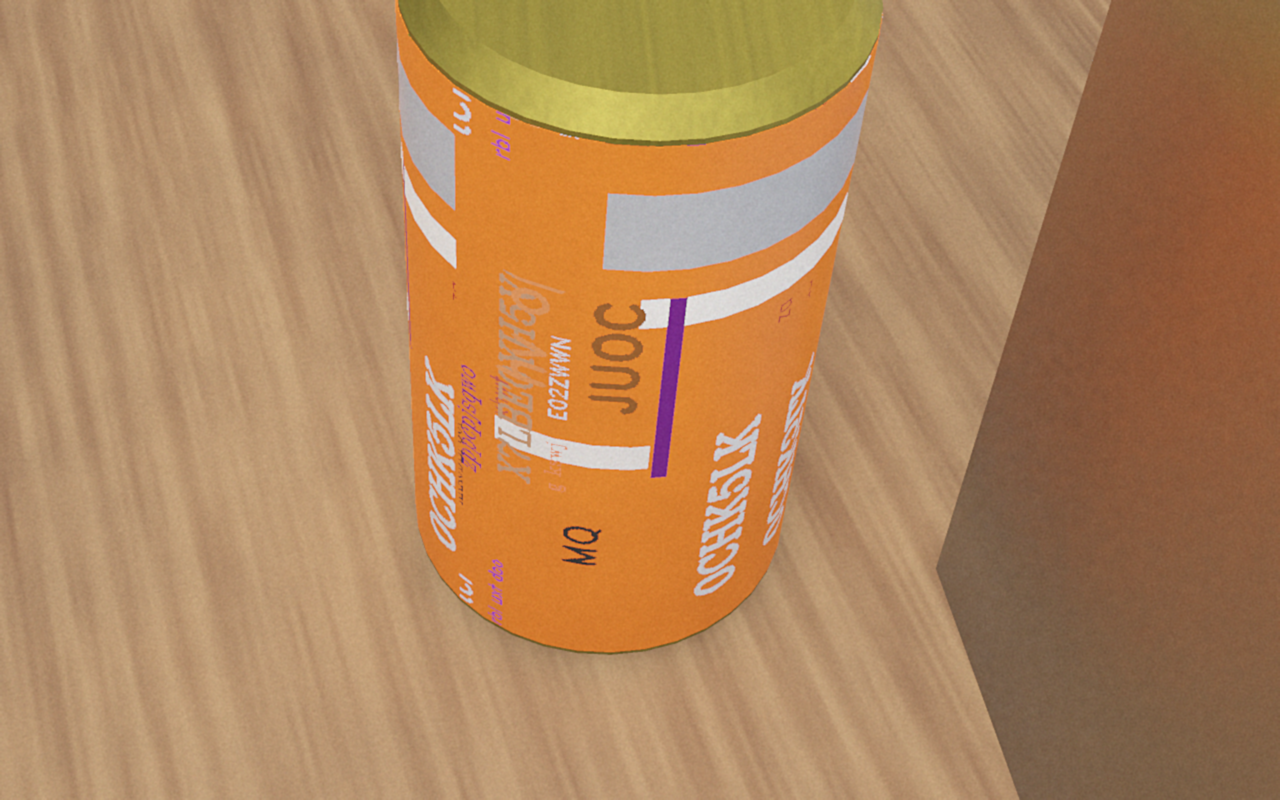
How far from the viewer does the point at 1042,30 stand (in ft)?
1.47

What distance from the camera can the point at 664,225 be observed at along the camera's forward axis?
24.2 cm

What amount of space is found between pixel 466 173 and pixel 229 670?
111mm

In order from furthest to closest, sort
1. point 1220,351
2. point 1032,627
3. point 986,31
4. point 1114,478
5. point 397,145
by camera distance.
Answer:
point 986,31, point 397,145, point 1032,627, point 1114,478, point 1220,351

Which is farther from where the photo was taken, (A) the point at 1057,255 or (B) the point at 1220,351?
(A) the point at 1057,255

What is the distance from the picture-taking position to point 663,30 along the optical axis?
0.24 m

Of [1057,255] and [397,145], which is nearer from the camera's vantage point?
[1057,255]

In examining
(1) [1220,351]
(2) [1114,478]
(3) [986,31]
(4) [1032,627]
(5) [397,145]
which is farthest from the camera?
(3) [986,31]

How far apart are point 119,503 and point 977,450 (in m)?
0.15

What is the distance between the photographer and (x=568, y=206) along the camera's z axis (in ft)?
0.79

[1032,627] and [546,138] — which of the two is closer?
[546,138]

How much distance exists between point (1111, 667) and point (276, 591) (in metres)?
0.14

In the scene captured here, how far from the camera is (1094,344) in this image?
260 millimetres

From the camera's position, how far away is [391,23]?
433mm

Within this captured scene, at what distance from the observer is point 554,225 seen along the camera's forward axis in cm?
24.4

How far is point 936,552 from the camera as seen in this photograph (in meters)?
0.34

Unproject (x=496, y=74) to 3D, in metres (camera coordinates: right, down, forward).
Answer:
(-0.018, -0.041, 0.234)

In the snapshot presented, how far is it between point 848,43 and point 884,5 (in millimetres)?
214

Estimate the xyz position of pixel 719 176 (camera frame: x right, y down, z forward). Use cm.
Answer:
(1.0, -2.8, 23.8)

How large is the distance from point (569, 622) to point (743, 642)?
34mm

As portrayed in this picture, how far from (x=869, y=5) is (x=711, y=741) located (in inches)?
5.01

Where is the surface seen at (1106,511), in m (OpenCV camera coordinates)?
(0.065, 0.016, 0.262)

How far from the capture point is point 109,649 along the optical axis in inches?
12.43
